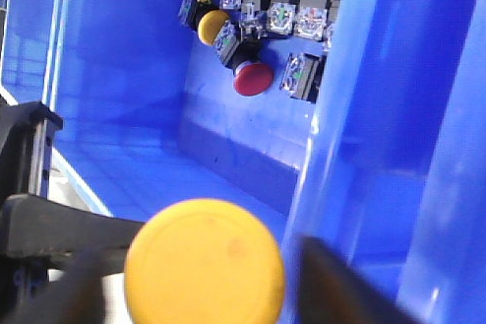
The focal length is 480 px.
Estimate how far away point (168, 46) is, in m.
0.55
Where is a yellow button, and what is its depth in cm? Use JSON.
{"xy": [214, 19], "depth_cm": 47.9}
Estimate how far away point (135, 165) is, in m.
0.49
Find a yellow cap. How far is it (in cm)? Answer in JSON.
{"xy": [204, 272], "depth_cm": 10.0}
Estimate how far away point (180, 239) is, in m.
0.10
